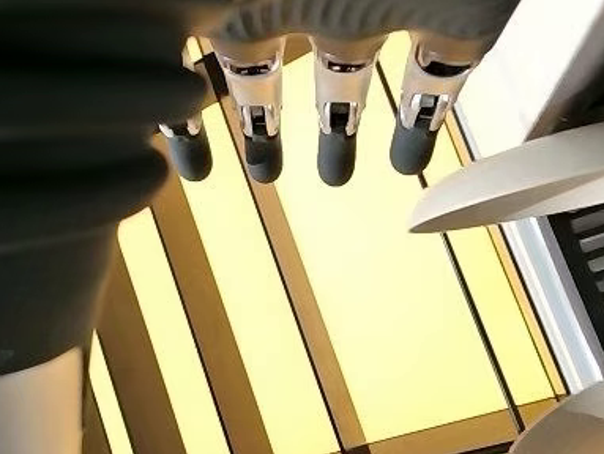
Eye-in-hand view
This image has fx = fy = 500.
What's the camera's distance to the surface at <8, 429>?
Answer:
Around 6.0 centimeters
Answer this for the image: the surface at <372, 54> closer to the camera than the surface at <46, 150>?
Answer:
No
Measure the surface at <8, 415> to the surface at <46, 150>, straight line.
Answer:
Around 3.3 centimeters
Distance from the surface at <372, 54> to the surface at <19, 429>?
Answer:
Around 11.1 centimeters
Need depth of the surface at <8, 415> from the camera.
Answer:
Around 5.9 centimeters
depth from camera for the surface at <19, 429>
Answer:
Around 6.0 centimeters
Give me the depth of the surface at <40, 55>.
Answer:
Around 5.1 centimeters
